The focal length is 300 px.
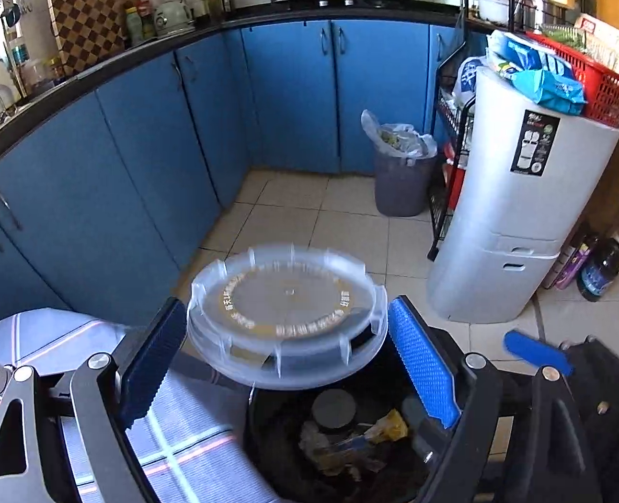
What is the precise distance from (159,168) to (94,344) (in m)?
0.714

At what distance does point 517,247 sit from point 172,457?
763mm

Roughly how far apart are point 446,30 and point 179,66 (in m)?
0.954

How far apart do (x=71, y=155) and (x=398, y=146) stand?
102.2 centimetres

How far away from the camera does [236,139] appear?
4.050ft

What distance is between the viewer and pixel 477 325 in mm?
831

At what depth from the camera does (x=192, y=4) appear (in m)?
0.991

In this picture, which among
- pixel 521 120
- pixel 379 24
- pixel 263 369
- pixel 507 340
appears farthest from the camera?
pixel 379 24

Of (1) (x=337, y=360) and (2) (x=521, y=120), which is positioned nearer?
(1) (x=337, y=360)

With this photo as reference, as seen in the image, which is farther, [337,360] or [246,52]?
[246,52]

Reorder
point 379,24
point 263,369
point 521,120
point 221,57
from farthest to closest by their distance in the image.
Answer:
point 221,57, point 379,24, point 521,120, point 263,369

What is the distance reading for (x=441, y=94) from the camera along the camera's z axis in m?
0.844

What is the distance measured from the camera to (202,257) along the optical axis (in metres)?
1.097

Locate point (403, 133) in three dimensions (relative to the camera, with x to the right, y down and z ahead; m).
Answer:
(0.371, -0.449, 1.043)

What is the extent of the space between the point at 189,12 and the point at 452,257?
58.50 inches

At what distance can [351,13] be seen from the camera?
81.3 centimetres

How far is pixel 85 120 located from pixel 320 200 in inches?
38.88

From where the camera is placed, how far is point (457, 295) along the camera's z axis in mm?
777

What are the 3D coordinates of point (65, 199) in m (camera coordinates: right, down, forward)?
(-0.534, -0.103, 0.480)

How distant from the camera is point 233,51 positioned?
0.995 metres

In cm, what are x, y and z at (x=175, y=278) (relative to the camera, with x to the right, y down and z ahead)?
(-46.6, 10.0, 96.1)

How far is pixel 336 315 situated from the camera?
11.3 centimetres

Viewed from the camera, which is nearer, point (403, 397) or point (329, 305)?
point (329, 305)
